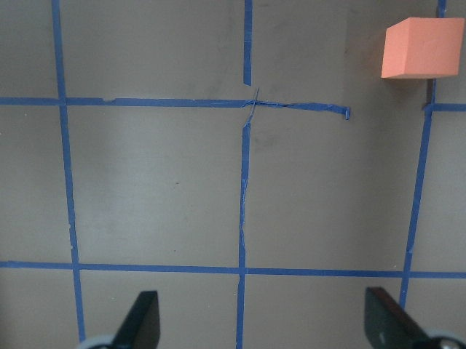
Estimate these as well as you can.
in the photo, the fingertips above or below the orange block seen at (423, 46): below
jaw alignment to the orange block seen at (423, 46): right: 19.2 cm and up: 17.6 cm
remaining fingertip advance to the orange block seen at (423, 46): 22.8 cm
